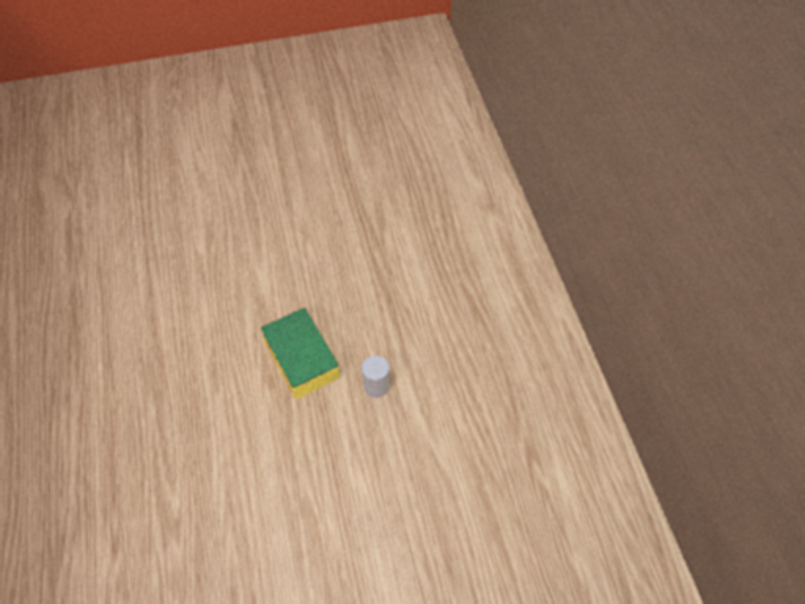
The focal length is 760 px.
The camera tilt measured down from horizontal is 57 degrees.
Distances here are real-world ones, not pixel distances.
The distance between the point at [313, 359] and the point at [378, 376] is 0.08 m.
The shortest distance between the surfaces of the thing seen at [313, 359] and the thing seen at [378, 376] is 0.03 m.
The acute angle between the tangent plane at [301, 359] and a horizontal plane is 0 degrees.
